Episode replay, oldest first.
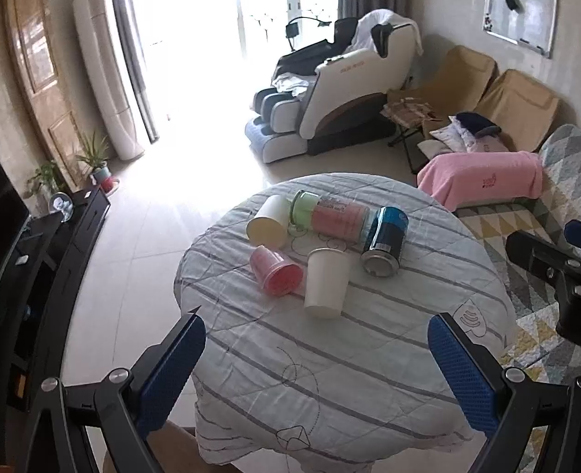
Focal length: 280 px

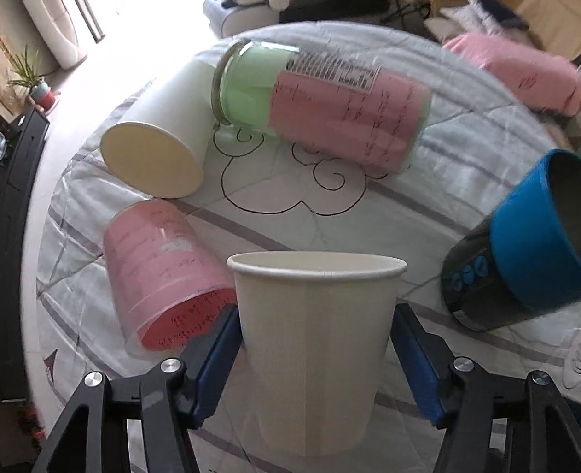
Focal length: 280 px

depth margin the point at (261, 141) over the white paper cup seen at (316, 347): 112 mm.
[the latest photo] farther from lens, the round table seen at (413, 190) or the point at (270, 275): The round table seen at (413, 190).
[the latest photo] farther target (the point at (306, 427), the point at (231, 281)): The point at (231, 281).
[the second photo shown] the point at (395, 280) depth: 90 mm.
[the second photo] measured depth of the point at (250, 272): 90 mm.
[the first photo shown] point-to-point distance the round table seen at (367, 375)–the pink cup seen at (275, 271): 192 mm.
